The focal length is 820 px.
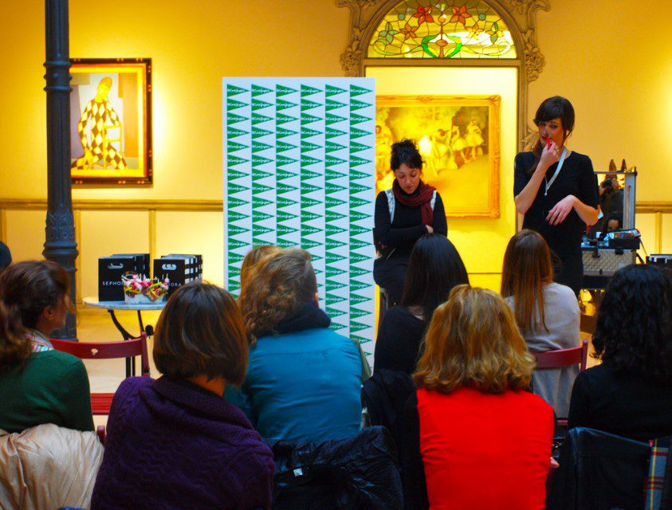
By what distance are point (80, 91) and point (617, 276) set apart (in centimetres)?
797

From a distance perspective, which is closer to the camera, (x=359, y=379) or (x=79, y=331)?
(x=359, y=379)

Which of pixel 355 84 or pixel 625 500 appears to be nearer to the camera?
pixel 625 500

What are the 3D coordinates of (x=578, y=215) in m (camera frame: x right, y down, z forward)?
(1.19, -0.19, 4.02)

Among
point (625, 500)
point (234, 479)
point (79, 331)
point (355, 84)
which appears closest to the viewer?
point (234, 479)

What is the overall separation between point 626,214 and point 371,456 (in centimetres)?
615

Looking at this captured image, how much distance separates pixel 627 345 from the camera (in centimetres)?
227

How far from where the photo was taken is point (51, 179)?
5.83 metres

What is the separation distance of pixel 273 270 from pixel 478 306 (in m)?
0.75

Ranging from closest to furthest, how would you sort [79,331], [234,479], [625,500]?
[234,479], [625,500], [79,331]

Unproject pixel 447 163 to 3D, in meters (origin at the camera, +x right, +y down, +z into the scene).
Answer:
(1.28, -1.04, 9.39)

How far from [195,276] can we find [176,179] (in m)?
4.19

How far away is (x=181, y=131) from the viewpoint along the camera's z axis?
30.1ft

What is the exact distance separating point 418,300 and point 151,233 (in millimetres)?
6826

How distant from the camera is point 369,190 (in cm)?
459

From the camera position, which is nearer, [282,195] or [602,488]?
[602,488]

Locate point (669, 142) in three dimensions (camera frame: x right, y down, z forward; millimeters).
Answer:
(3696, -1251, 9109)

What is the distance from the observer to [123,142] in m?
9.21

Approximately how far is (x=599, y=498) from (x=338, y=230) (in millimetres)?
2701

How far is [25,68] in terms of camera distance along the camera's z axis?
929cm

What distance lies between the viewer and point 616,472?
2.08 m

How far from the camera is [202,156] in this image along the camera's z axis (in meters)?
9.21

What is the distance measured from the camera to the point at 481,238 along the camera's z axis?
945 cm
